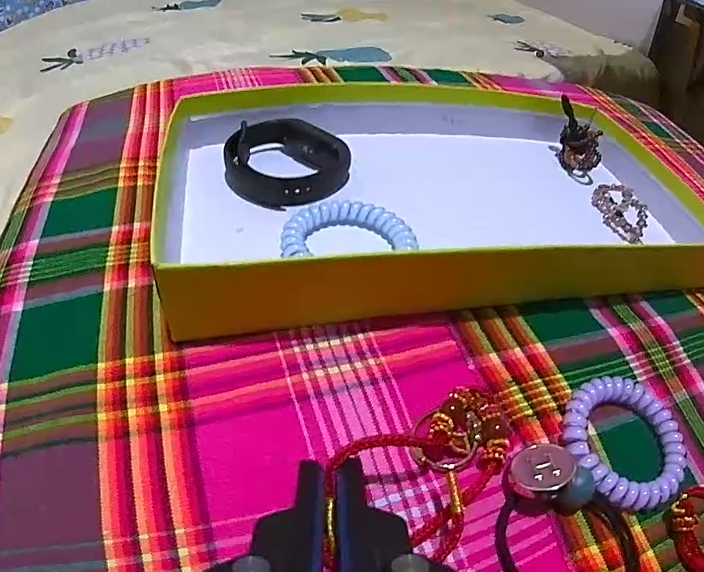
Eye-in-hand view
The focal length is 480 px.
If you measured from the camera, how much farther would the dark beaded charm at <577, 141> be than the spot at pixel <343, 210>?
approx. 7.0 centimetres
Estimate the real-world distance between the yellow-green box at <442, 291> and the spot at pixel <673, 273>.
approx. 12.8 centimetres
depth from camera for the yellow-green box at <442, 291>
approx. 16.4 centimetres
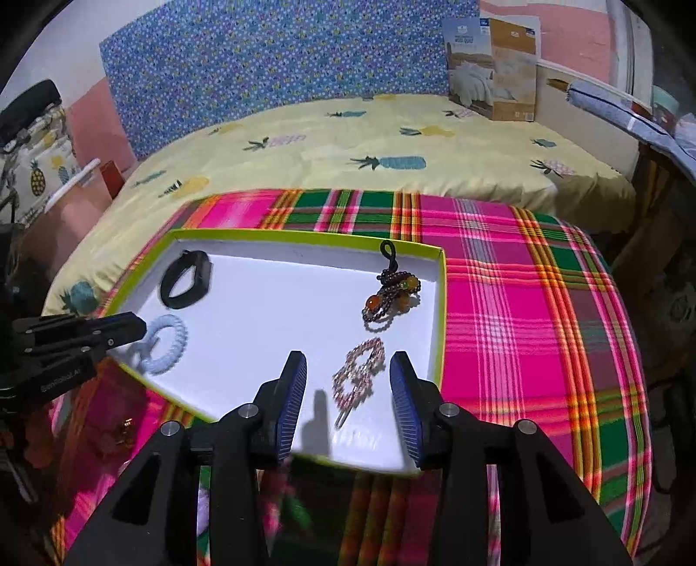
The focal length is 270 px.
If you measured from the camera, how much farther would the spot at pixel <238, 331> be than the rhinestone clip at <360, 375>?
approx. 3.0 centimetres
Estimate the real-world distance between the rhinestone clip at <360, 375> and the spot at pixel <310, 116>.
approx. 108.8 centimetres
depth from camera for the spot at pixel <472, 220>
approx. 25.2 centimetres
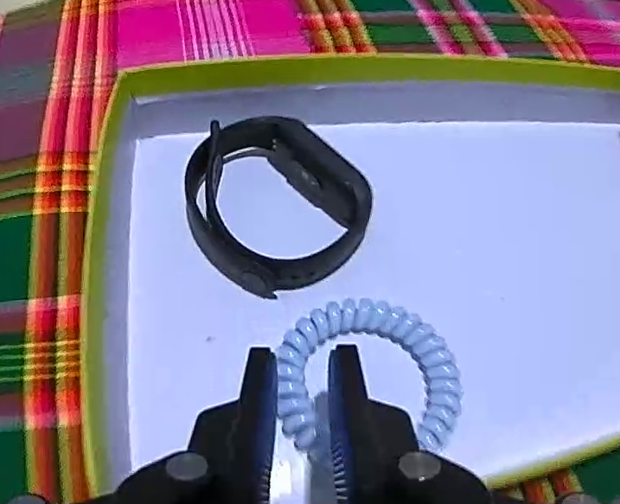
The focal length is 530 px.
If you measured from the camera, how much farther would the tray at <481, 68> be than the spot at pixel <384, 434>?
approx. 11.4 centimetres
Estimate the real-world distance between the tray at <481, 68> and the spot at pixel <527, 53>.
approx. 8.8 centimetres
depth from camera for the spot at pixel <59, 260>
approx. 16.3 centimetres
